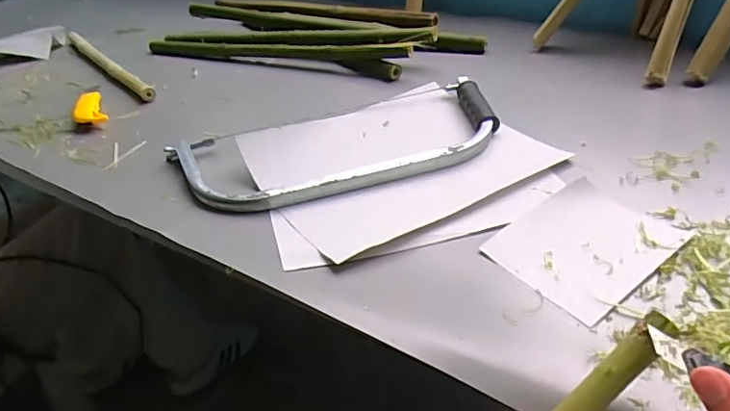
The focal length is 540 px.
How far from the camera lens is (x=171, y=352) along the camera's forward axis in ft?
3.56

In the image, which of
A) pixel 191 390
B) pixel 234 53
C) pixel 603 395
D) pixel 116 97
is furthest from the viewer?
pixel 191 390

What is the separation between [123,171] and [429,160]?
33.5 centimetres

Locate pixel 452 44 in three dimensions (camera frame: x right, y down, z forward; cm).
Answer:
(12.3, -22.5, 76.2)

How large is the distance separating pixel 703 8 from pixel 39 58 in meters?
0.98

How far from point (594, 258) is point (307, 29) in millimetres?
600

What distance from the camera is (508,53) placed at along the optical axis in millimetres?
766

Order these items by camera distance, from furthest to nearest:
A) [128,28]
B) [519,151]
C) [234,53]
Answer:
[128,28]
[234,53]
[519,151]

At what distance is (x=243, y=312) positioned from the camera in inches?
47.42

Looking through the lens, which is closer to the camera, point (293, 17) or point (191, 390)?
point (293, 17)

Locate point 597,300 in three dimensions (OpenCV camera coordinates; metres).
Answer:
(0.169, 0.069, 0.396)

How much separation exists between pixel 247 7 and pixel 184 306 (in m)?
0.59

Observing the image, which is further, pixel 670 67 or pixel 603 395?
pixel 670 67

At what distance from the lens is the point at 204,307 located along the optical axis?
1132 millimetres

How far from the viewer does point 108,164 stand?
61.2 cm

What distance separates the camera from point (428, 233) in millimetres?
471

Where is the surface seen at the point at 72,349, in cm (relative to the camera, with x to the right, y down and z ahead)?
(-61.3, 30.2, 114.4)

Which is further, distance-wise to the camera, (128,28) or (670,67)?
(128,28)

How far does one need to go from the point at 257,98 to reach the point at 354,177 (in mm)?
275

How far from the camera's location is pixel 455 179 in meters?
0.53

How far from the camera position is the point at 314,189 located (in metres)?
0.52

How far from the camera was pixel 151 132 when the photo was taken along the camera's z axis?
665 millimetres

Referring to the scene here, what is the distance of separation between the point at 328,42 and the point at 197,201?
0.37 meters
